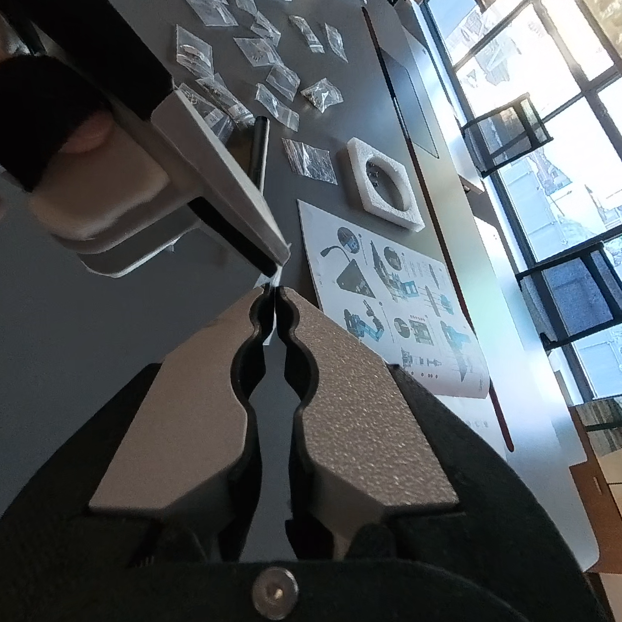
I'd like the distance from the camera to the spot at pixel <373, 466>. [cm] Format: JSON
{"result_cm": 7}
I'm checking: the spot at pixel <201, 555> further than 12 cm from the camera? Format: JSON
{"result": false}
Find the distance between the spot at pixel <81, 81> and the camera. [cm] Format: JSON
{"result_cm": 11}
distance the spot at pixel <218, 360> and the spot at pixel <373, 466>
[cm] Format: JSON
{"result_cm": 5}
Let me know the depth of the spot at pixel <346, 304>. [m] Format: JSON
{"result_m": 0.39}
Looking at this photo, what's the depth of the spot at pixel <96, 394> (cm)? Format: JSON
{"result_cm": 21}
